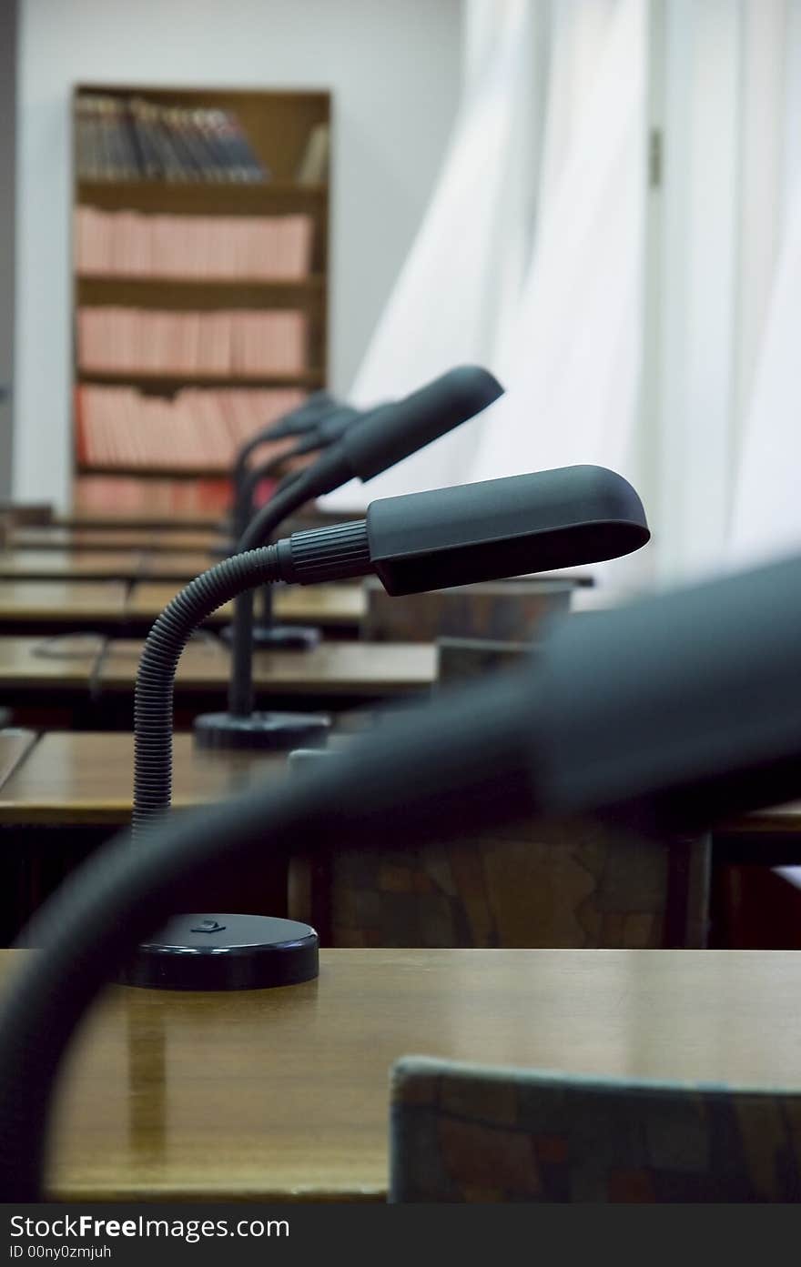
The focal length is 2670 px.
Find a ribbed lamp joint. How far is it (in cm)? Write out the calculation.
Position in the image: (326, 554)
Edge pixels: (279, 564), (369, 545)
Apparent size = √((369 − 279)² + (564 − 545)²) = 92 px
Physical size ≈ 7.6 cm
Distance from the camera = focal length × physical size / apparent size = 2670 × 7.6 / 92 = 220.6 cm
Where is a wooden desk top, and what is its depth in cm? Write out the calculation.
Position in the image: (288, 667)
Edge pixels: (100, 667), (435, 669)
Apparent size = √((435 − 100)² + (669 − 667)²) = 335 px
Physical size ≈ 52.7 cm
Distance from the camera = focal length × physical size / apparent size = 2670 × 52.7 / 335 = 420.0 cm
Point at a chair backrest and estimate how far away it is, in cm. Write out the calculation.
Position in the image: (517, 890)
Edge pixels: (293, 914), (707, 883)
Apparent size = √((707 − 293)² + (914 − 883)²) = 415 px
Physical size ≈ 44.1 cm
Distance from the camera = focal length × physical size / apparent size = 2670 × 44.1 / 415 = 283.7 cm
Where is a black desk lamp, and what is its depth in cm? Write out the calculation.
Position in the image: (403, 569)
Edge pixels: (126, 976), (571, 467)
Apparent size = √((571 − 126)² + (976 − 467)²) = 676 px
Physical size ≈ 52.9 cm
Distance from the camera = focal length × physical size / apparent size = 2670 × 52.9 / 676 = 208.9 cm
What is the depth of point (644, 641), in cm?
160.3
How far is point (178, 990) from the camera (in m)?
2.477
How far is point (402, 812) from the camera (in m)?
1.638
